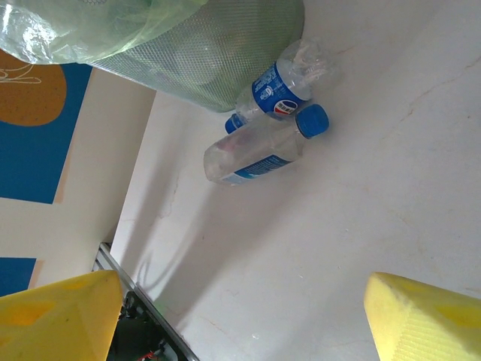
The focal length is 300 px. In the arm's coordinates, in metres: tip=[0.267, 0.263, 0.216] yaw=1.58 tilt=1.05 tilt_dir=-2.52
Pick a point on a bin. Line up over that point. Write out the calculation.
Bin: at (219, 61)
Where the gripper would land: (424, 283)
Gap right in the image ~ -0.141 m
Gap up in the image ~ 0.235 m
Image right, in the arm's axes = (cos(yaw), sin(yaw)) = (cos(1.58), sin(1.58)) = (-0.009, 1.000)
Image up, in the arm's axes = (-sin(yaw), cos(yaw)) = (-1.000, -0.009)
Move = gap right * image right + gap up * image up = -0.141 * (-0.009, 1.000) + 0.235 * (-1.000, -0.009) = (-0.234, -0.143) m
Goal = tip + move = (0.267, 0.263) + (-0.234, -0.143) = (0.033, 0.120) m
Distance to move = sqrt((-0.234)**2 + (-0.143)**2) = 0.274 m
Lined up before moving (within 0.02 m)? 0.274 >= 0.02, so no
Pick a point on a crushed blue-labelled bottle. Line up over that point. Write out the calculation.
Crushed blue-labelled bottle: at (282, 83)
Where the gripper would land: (424, 283)
Gap right in the image ~ -0.086 m
Gap up in the image ~ 0.200 m
Image right, in the arm's axes = (cos(yaw), sin(yaw)) = (cos(1.58), sin(1.58)) = (-0.009, 1.000)
Image up, in the arm's axes = (-sin(yaw), cos(yaw)) = (-1.000, -0.009)
Move = gap right * image right + gap up * image up = -0.086 * (-0.009, 1.000) + 0.200 * (-1.000, -0.009) = (-0.199, -0.088) m
Goal = tip + move = (0.267, 0.263) + (-0.199, -0.088) = (0.068, 0.175) m
Distance to move = sqrt((-0.199)**2 + (-0.088)**2) = 0.218 m
Lined up before moving (within 0.02 m)? 0.218 >= 0.02, so no
